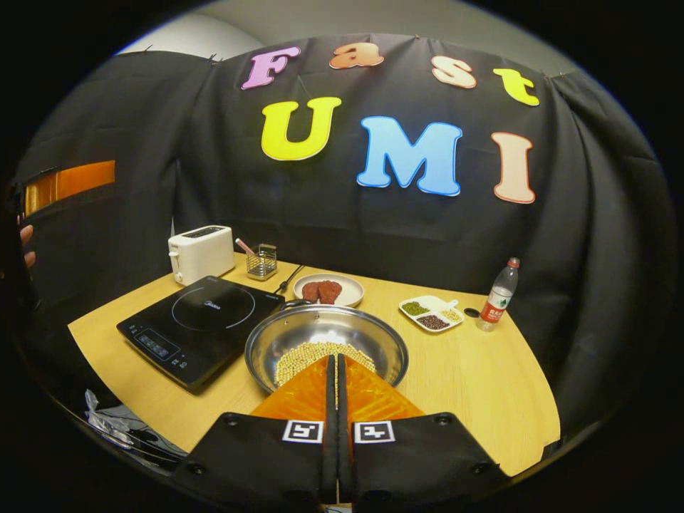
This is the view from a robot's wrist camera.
which nearer the surface at [199, 390] vs the surface at [353, 303] = surface at [199, 390]
sensor-to-surface at [321, 304] distance (millimeters) = 455
the surface at [370, 187] vs the surface at [365, 378] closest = surface at [365, 378]
the surface at [454, 213] depth from viewpoint (millimeters) = 719
3D distance between the surface at [353, 303] and the surface at [370, 187] (millimeters) = 455
distance between the surface at [321, 304] and the surface at [199, 390] (millimeters) = 307
depth of the surface at [436, 185] (millimeters) = 710
